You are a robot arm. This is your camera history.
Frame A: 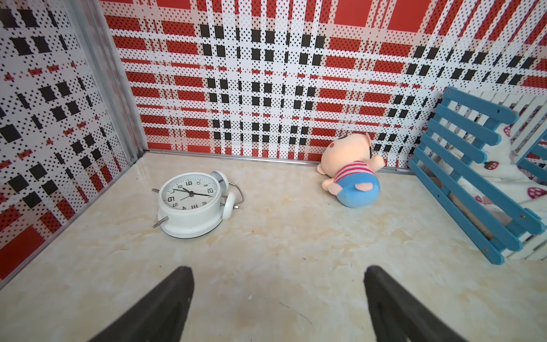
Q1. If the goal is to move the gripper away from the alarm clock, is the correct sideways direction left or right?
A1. right

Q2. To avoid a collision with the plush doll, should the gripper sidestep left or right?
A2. left

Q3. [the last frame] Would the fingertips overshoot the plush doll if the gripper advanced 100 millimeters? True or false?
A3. false

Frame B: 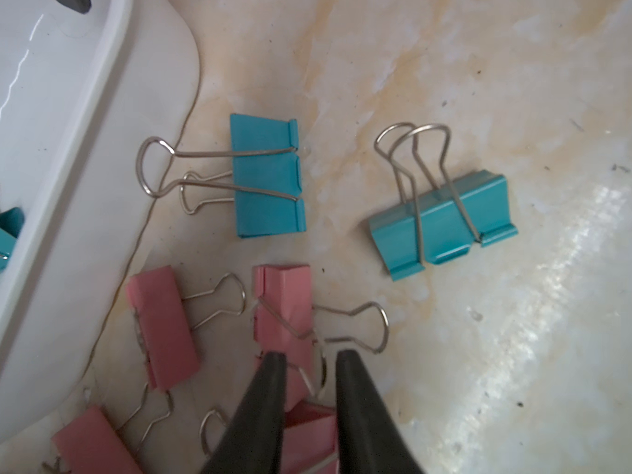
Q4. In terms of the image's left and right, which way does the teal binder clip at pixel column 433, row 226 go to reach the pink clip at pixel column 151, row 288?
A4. left

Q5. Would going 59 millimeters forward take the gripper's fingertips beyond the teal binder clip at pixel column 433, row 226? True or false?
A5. true

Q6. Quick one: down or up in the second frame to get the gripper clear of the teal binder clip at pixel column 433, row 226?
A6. down

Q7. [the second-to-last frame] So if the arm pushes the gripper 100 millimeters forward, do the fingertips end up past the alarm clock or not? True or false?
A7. false

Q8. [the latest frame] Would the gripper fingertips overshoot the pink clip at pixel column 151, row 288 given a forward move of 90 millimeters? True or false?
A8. true

